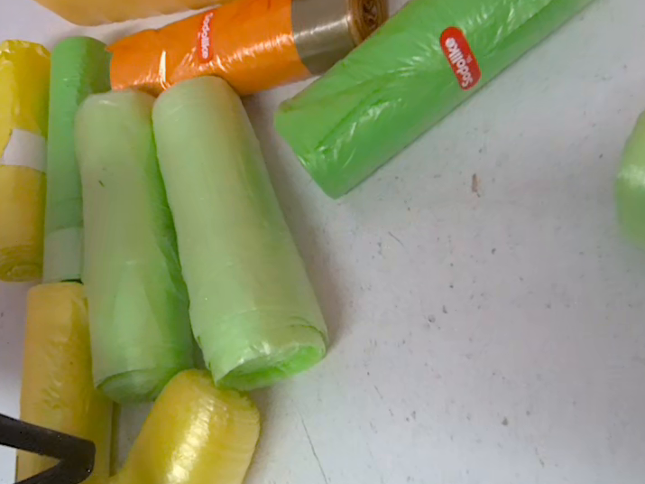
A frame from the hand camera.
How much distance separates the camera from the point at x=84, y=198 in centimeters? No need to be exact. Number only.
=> 31
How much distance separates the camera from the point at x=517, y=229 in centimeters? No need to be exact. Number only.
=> 25
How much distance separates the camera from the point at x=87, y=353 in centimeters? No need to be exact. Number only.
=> 30
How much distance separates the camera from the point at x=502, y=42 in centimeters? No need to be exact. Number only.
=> 24
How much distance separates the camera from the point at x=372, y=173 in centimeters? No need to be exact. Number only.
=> 27
